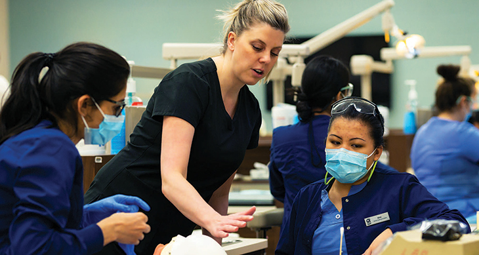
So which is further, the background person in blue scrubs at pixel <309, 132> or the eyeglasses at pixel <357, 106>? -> background person in blue scrubs
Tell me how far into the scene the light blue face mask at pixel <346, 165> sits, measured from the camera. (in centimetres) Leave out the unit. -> 231.9
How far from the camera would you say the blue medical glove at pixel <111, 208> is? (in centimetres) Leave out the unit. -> 207.0
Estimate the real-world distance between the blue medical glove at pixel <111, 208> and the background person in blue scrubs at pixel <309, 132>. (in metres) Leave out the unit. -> 1.129
